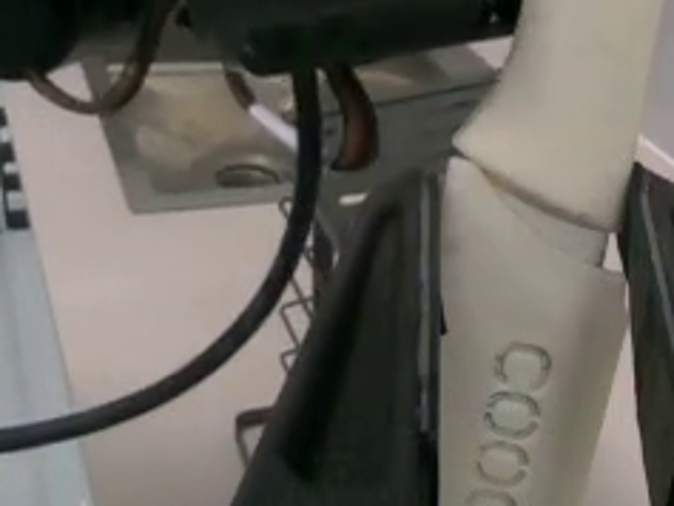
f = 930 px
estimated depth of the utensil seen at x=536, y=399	117 millimeters
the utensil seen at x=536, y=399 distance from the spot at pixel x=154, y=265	608 millimeters
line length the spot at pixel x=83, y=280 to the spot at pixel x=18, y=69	372 millimeters
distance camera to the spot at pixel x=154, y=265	705 millimeters
